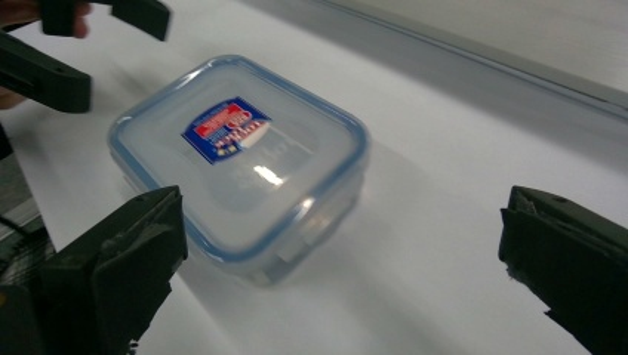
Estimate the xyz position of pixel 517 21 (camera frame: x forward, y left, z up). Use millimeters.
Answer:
(240, -154, 117)

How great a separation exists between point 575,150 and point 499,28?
0.11 metres

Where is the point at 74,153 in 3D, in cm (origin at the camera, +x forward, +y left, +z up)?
(24.0, 18.0, 1.8)

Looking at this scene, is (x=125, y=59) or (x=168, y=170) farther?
(x=125, y=59)

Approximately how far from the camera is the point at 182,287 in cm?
17.0

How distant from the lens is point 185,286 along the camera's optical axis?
170 mm

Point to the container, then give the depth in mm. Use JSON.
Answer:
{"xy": [237, 161], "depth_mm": 146}

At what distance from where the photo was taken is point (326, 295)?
0.522 feet

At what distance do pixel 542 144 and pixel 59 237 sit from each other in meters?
0.30

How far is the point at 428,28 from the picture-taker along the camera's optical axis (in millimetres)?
253

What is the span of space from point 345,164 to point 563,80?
0.563ft

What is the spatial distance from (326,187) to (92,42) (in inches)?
13.19

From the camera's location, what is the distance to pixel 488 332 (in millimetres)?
141

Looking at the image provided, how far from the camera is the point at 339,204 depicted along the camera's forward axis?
187 millimetres

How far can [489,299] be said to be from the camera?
0.486ft

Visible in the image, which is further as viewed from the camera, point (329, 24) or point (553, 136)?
point (329, 24)

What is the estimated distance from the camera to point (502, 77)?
22.9 centimetres

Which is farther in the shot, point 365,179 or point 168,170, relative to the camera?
point 365,179
